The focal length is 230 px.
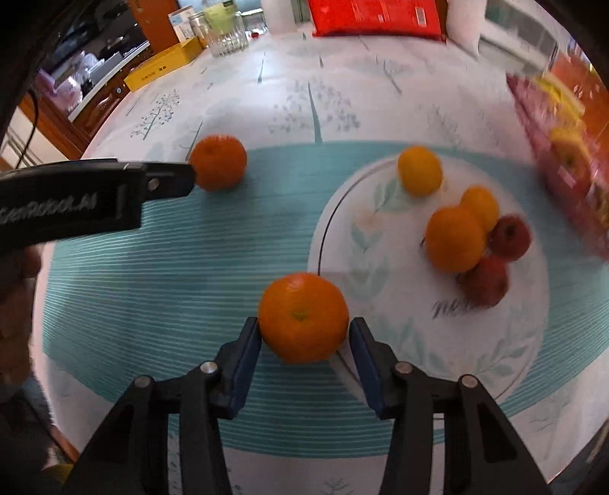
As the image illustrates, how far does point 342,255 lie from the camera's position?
0.468 ft

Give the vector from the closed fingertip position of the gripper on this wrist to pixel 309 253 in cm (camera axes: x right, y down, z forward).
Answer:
(0.1, -4.2, 1.7)

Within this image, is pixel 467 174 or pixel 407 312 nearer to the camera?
pixel 407 312

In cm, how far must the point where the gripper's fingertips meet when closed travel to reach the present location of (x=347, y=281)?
3.6

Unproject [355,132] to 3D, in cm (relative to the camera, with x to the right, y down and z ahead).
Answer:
(4.3, -11.2, 17.5)

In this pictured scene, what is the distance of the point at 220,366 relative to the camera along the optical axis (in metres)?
0.077

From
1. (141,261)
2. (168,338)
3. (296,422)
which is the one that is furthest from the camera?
(141,261)

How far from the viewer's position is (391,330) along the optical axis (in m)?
0.125

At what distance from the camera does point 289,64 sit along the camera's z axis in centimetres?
23.5

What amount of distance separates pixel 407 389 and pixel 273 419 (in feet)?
0.298

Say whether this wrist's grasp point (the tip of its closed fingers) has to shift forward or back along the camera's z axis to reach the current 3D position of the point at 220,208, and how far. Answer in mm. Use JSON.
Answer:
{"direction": "forward", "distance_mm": 36}

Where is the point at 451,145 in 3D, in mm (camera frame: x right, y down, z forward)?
(134, -107, 163)

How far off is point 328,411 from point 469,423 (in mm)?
88

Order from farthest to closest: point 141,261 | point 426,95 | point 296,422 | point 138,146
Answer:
point 138,146, point 426,95, point 141,261, point 296,422

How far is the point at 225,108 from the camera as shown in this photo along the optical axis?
0.694 feet

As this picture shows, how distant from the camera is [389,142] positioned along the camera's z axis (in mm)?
168

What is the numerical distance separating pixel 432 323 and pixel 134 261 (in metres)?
0.231

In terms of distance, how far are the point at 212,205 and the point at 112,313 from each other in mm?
134

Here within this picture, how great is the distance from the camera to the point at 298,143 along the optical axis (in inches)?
6.96

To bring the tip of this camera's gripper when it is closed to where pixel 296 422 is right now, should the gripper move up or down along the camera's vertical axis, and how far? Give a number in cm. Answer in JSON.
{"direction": "down", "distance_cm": 5.8}

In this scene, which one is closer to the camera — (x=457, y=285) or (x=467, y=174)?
(x=457, y=285)

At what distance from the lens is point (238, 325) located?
0.448ft

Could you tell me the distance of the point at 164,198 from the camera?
3.89 inches

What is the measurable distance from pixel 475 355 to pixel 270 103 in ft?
0.935

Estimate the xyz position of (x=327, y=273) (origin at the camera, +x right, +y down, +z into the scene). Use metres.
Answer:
(0.013, 0.007, 0.140)

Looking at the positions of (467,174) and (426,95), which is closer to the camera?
(467,174)

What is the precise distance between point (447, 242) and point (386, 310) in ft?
0.174
